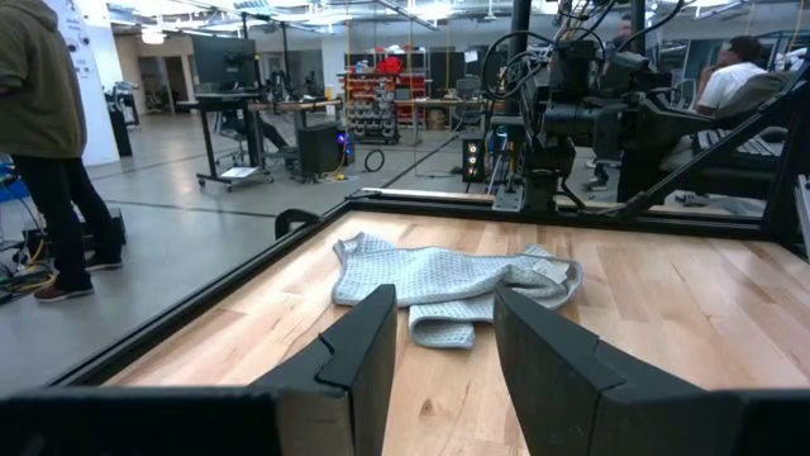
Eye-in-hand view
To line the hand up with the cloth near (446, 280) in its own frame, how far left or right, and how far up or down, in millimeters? 32 millimeters right, 160 millimeters down.
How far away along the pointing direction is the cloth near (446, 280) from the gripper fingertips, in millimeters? About 333 millimeters.
